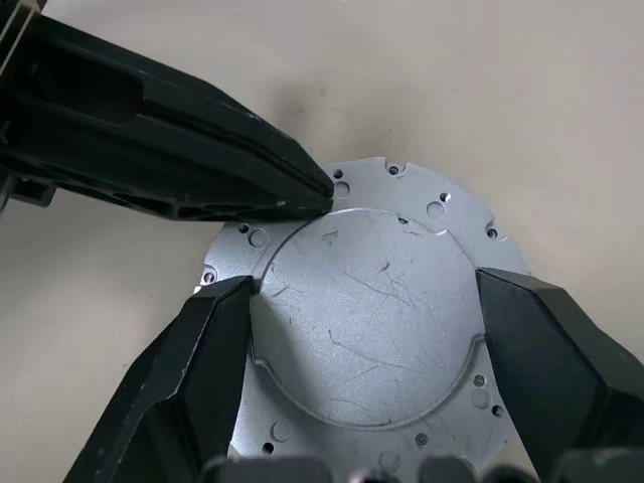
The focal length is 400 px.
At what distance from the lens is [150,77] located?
7.8 centimetres

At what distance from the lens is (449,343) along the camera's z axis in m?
0.093

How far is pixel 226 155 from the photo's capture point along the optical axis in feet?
0.274

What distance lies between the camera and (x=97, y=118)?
7.4 cm

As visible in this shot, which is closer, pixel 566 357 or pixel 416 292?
pixel 566 357

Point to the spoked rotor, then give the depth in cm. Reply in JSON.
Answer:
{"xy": [352, 343], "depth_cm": 9.4}

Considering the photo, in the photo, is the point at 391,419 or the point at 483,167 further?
the point at 483,167

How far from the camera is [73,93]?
0.076 metres

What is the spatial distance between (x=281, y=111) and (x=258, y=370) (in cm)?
8.5

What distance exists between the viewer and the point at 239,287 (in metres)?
0.091

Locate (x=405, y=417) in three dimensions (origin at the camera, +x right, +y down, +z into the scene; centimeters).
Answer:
(2.0, 4.1, 9.0)

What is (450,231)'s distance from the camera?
101 millimetres

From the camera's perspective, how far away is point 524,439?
77 millimetres

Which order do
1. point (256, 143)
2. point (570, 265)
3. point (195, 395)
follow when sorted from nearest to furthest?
1. point (195, 395)
2. point (256, 143)
3. point (570, 265)

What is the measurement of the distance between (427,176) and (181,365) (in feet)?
0.250

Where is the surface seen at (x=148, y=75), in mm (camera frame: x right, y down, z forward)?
(-33, -33, 78)

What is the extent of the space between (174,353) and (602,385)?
0.066 m

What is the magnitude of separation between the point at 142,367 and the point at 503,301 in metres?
0.072
